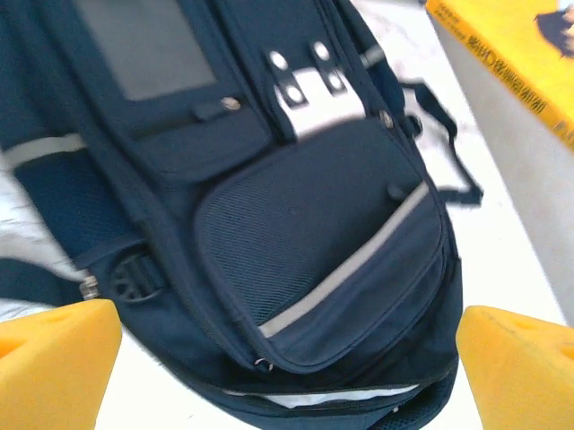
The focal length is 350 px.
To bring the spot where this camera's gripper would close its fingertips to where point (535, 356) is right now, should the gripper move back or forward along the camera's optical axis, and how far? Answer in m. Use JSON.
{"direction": "back", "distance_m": 0.029}

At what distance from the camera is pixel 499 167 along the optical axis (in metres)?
0.565

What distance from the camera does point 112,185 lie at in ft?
0.750

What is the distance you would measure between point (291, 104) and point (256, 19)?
8.3 centimetres

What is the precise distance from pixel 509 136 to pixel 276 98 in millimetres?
441

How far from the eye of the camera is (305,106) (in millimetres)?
322

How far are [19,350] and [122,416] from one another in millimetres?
205

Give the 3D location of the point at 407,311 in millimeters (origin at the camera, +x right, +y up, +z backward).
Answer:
(109, -86, -309)

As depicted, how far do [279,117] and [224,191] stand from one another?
93 millimetres

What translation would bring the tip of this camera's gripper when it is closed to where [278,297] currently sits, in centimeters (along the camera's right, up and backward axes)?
(-0.6, -3.0, -15.4)

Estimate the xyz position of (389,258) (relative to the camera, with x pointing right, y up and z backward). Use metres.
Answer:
(0.091, -0.038, -0.302)

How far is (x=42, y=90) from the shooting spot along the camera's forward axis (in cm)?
21.9

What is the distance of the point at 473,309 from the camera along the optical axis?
0.088m

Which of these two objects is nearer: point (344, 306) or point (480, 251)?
point (344, 306)

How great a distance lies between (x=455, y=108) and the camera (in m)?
0.537

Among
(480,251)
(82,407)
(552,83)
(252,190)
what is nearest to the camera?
(82,407)

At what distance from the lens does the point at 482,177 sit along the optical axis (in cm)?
52.0

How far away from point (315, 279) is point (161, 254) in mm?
115

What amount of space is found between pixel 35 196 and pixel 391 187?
0.287 m

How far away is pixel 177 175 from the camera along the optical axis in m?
0.237

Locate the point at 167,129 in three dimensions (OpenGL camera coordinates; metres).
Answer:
(-0.082, 0.059, -0.241)

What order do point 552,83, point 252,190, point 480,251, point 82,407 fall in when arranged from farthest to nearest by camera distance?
point 480,251 → point 252,190 → point 552,83 → point 82,407

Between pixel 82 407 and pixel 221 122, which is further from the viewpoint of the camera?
pixel 221 122

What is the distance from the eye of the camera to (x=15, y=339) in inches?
2.81

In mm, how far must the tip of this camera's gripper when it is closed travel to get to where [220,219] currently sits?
156

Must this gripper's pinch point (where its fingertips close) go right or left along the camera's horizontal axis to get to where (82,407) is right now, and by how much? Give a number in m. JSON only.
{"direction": "left", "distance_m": 0.048}
